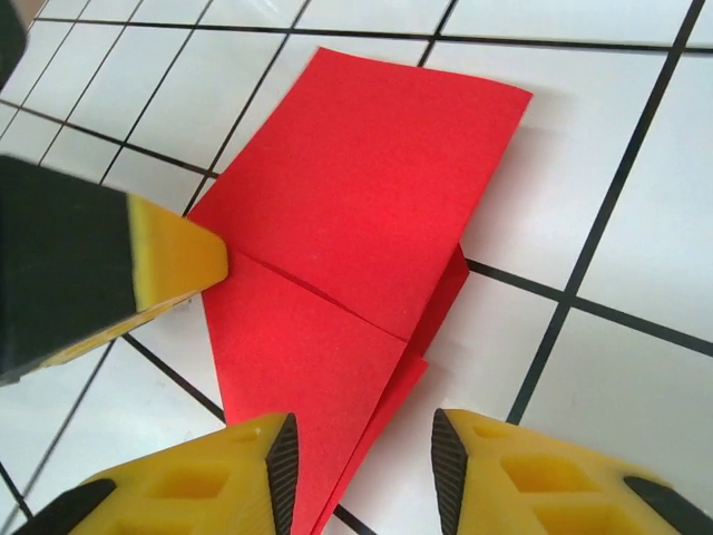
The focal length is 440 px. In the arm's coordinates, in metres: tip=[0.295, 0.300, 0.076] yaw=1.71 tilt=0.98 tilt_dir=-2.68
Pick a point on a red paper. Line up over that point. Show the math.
Red paper: at (340, 211)
Where the gripper would land: (450, 449)
Gap right in the image ≈ -0.029 m
Gap up in the image ≈ 0.089 m
Image right, in the arm's axes = (cos(yaw), sin(yaw)) = (cos(1.71), sin(1.71)) = (-0.139, 0.990)
Image up, in the arm's axes = (-sin(yaw), cos(yaw)) = (-0.990, -0.139)
Move = gap right × image right + gap up × image up = -0.029 × (-0.139, 0.990) + 0.089 × (-0.990, -0.139) = (-0.084, -0.041) m
New position = tip + move = (0.295, 0.300) + (-0.084, -0.041) = (0.211, 0.259) m
Distance to move = √((-0.084)² + (-0.041)²) = 0.093 m
Lined up before the move (within 0.02 m)? 0.093 ≥ 0.02, so no
